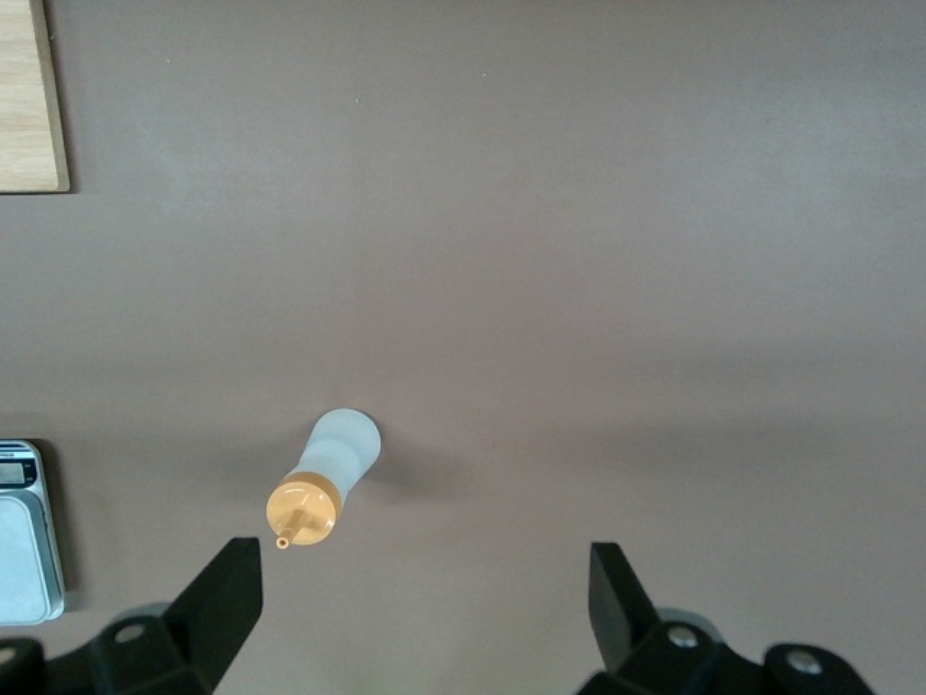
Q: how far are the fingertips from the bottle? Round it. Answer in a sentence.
I'd put it at 0.34 m.
